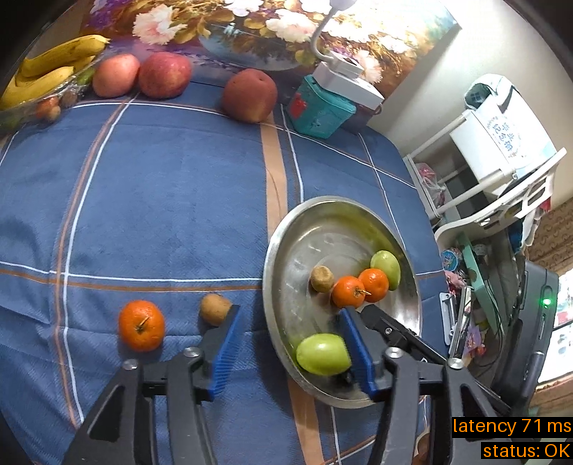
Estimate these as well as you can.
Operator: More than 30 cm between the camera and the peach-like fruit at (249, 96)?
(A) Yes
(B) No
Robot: B
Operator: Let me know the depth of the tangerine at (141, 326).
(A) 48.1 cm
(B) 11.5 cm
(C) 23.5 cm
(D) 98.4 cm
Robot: B
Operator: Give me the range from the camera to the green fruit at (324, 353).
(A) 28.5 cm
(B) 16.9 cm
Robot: B
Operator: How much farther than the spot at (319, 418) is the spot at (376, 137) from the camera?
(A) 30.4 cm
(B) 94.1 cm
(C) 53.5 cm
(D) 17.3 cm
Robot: A
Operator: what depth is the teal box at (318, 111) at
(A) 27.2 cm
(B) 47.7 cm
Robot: A
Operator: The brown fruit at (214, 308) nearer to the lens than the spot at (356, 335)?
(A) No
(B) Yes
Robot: A
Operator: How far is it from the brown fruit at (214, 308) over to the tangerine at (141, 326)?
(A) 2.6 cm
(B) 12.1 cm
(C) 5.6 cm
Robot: C
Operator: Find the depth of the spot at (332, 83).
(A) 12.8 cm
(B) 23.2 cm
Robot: B
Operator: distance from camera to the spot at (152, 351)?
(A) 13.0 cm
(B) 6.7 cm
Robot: A
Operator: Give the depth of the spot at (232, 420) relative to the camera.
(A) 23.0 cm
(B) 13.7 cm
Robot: B
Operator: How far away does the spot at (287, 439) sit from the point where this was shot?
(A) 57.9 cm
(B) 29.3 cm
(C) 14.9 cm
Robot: C
